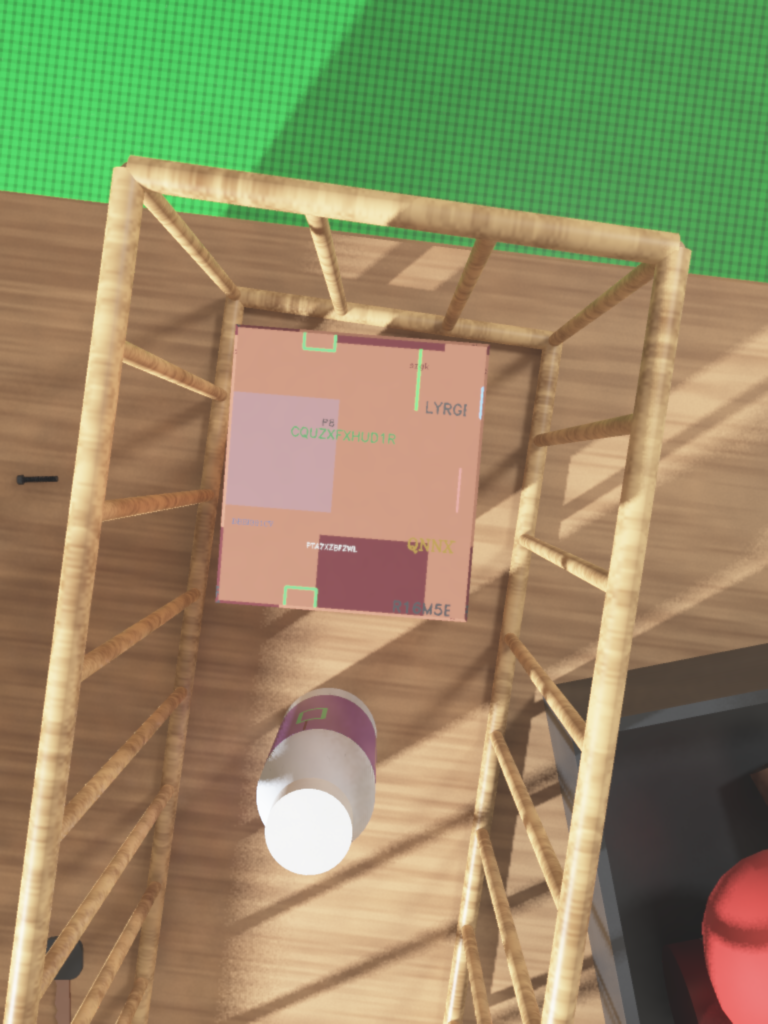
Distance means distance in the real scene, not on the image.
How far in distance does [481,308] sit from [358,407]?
238 millimetres

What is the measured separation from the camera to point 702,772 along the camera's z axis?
0.481 m

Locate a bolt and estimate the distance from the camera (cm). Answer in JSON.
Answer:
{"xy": [35, 479], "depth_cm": 47.4}

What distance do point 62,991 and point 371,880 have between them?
0.506 ft

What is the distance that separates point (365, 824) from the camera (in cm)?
39.2

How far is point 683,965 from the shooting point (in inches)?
17.42

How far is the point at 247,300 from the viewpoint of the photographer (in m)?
0.465

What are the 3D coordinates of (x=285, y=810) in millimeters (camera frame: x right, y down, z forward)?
(-34, 103, 355)

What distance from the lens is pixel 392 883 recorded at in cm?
48.6

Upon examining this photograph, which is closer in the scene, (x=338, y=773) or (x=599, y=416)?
(x=338, y=773)

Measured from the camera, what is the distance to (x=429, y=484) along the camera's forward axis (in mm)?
253

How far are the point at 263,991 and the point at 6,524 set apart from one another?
0.823 feet

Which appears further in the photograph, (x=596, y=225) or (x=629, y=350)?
(x=629, y=350)

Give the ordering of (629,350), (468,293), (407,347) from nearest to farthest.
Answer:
(407,347)
(468,293)
(629,350)

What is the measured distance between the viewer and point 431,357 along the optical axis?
0.252 m

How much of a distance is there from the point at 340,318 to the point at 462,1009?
32.4 centimetres

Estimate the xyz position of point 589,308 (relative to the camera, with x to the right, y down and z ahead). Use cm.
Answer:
(7.4, -7.4, 37.3)

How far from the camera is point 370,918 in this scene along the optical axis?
0.487m
